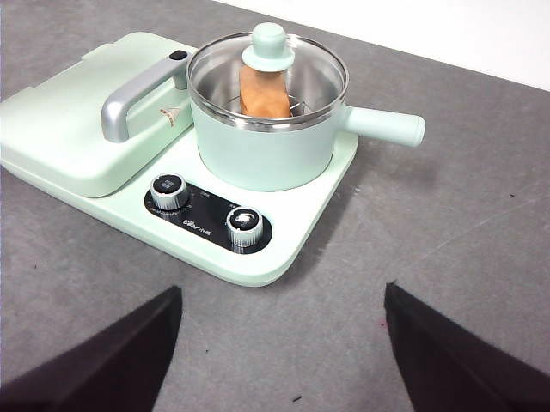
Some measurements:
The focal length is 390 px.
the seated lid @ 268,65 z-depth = 14 in
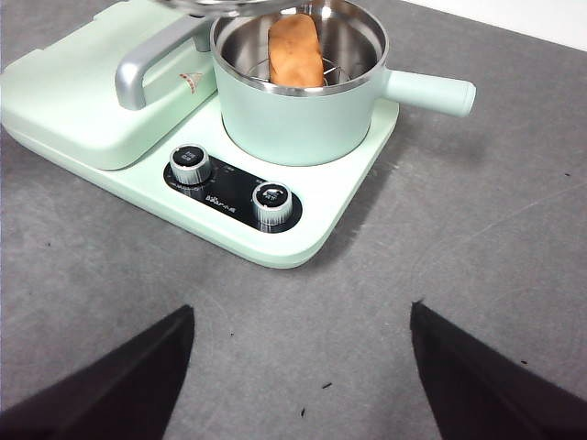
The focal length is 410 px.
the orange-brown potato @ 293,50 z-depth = 14 in
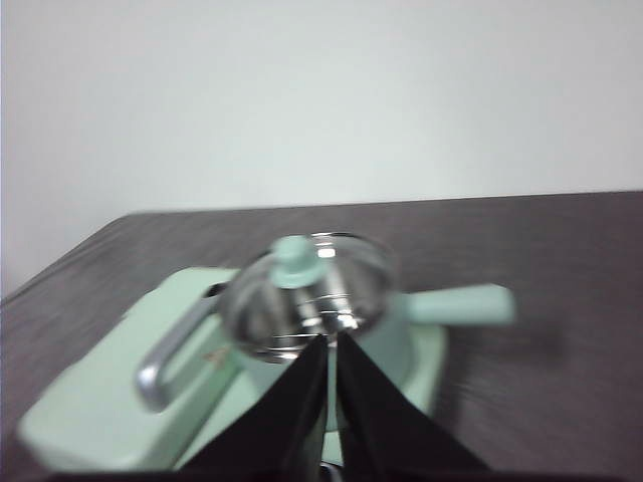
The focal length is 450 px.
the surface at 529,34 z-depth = 23 in
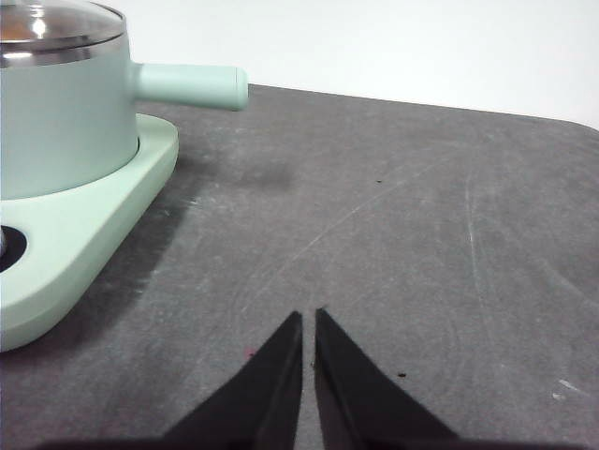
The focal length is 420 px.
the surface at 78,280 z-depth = 9 in
